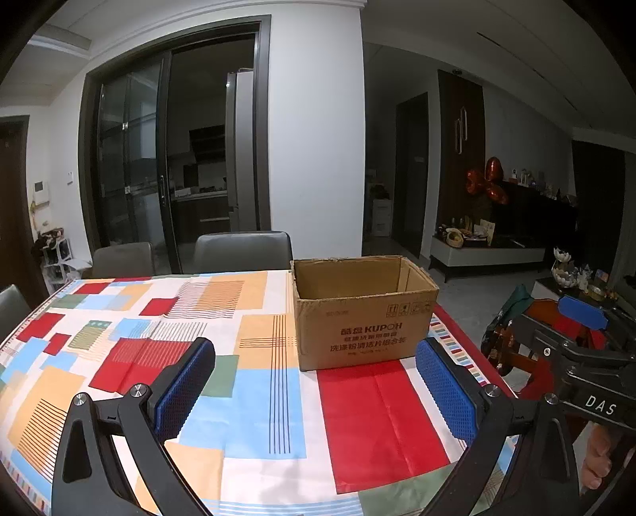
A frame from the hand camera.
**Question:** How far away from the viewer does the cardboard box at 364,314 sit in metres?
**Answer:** about 0.36m

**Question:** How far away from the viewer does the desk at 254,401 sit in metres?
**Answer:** about 0.34m

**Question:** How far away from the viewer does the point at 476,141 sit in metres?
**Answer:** about 2.02m

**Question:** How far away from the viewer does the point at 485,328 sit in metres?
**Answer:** about 1.56m

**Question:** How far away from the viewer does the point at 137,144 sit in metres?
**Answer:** about 1.24m

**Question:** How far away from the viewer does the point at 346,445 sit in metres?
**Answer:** about 0.27m

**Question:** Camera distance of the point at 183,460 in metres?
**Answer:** about 0.22m

